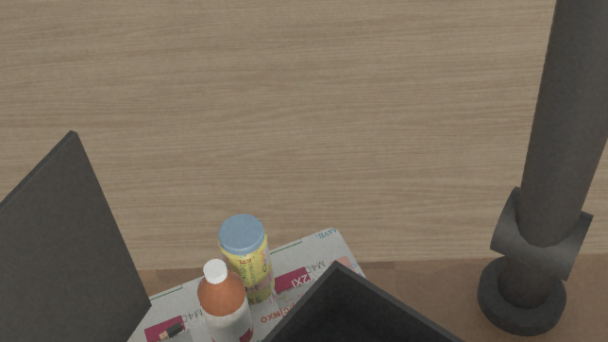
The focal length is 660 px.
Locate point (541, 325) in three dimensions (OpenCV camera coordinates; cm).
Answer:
(32.9, 21.4, 93.8)

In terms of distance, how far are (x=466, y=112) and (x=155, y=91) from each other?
1134mm

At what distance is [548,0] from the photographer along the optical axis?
2687 millimetres

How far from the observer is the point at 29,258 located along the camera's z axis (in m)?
0.616

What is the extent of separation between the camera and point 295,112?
7.663 feet

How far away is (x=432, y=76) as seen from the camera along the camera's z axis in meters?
2.418

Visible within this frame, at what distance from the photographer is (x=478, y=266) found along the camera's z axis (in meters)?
1.044

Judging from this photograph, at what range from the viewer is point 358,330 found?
3.207ft

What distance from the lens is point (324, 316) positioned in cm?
96.0

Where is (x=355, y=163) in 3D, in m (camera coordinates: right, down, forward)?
(0.167, -0.023, 2.156)

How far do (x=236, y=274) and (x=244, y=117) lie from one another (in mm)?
1465

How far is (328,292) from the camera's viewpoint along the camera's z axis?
3.052 feet

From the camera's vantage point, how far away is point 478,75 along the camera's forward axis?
7.906 ft

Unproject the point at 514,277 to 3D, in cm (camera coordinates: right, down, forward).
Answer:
(28.5, 14.4, 91.5)
